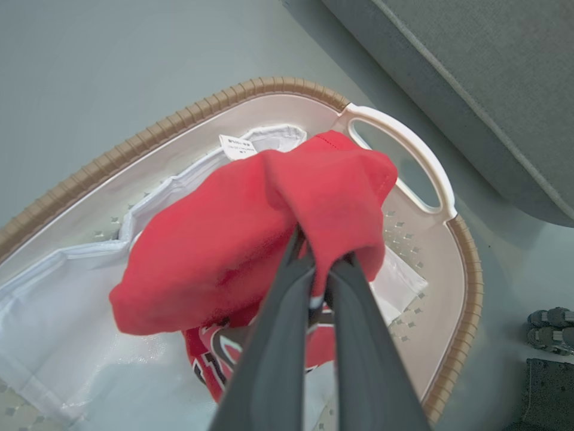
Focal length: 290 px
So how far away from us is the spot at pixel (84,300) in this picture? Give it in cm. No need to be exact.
Depth: 19 cm.
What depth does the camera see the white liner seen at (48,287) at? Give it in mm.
171 mm.
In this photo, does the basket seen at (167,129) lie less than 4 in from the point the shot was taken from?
Nope.
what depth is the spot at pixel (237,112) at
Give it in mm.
205 mm.
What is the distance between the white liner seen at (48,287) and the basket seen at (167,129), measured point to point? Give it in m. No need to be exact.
~0.11 m
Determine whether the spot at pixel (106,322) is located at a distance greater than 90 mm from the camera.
Yep.
